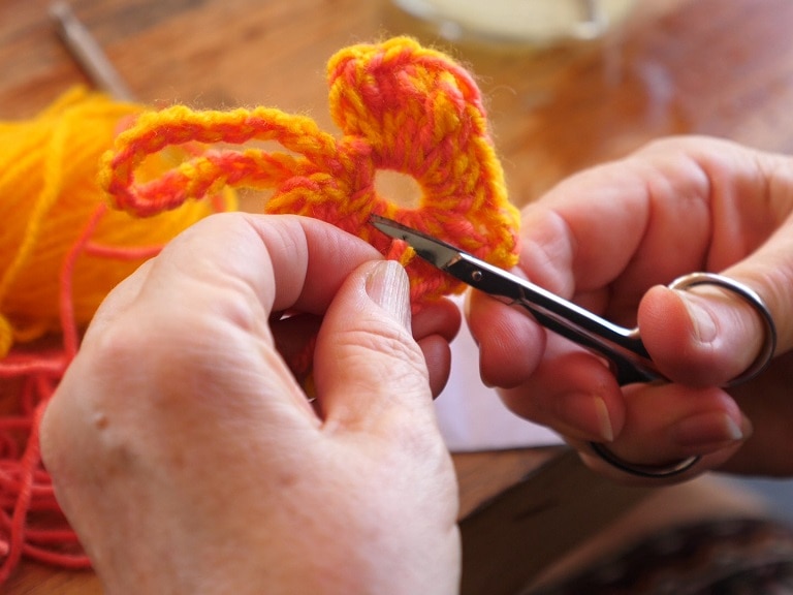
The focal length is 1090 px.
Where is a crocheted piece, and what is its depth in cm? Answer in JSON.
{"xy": [342, 170], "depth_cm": 22.4}
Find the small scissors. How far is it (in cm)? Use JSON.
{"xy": [580, 320], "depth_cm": 24.0}
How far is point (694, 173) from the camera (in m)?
0.29
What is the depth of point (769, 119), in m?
0.35
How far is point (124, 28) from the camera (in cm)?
35.3
